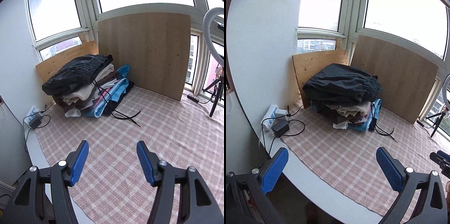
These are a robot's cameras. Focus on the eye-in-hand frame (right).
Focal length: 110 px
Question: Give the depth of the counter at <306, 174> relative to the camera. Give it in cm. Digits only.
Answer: 28.3

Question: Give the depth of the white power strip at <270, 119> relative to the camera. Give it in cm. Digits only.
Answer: 38.3

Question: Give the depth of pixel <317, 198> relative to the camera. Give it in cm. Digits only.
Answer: 22.7

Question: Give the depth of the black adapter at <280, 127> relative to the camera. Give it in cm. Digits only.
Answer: 36.6

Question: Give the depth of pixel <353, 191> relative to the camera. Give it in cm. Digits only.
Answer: 25.6

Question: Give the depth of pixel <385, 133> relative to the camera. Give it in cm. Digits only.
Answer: 46.0

